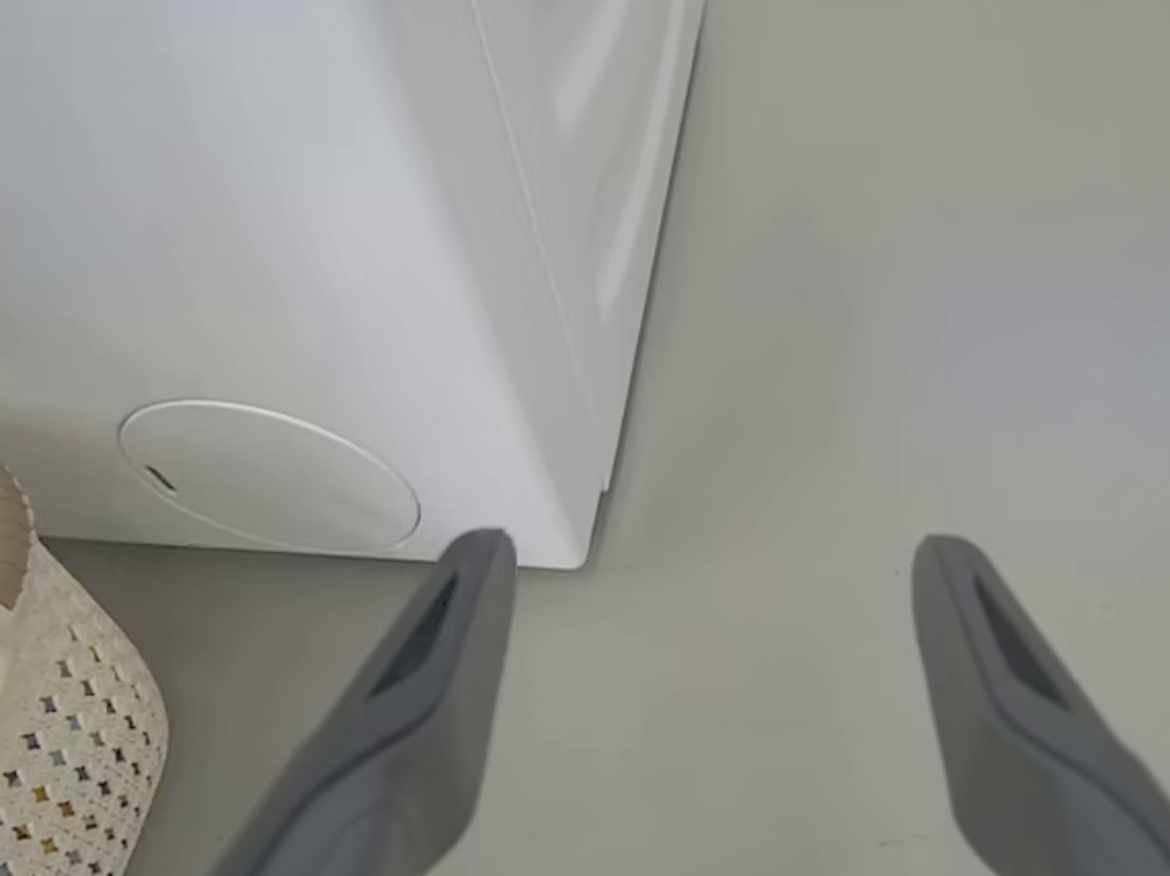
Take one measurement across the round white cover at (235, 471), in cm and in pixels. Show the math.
Physical size ≈ 10.4 cm
Opposite edges: (118, 444), (421, 516)
Size in pixels = sqrt((421 - 118)^2 + (516 - 444)^2) = 311 px
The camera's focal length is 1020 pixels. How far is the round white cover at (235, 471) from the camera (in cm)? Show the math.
Depth = focal length * physical size / size in pixels = 1020 * 10.4 / 311 = 34.1 cm
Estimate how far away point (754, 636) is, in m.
0.379
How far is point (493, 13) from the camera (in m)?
0.248
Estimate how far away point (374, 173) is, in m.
0.221
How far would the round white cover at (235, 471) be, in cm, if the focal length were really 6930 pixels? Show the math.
Depth = focal length * physical size / size in pixels = 6930 * 10.4 / 311 = 231.7 cm
